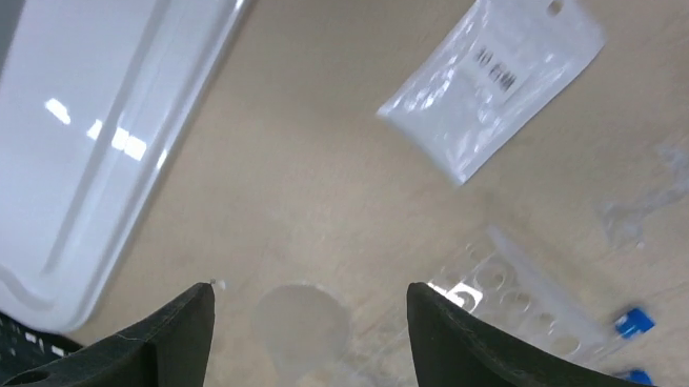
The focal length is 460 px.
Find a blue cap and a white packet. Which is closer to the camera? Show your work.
Blue cap: pixel (635, 323), depth ≈ 25.4 cm
White packet: pixel (524, 41), depth ≈ 21.3 cm
Compare the depths: 21.3 < 25.4
Closer to the camera: white packet
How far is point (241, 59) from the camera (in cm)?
23.4
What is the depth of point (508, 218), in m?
0.248
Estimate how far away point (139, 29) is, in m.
0.222
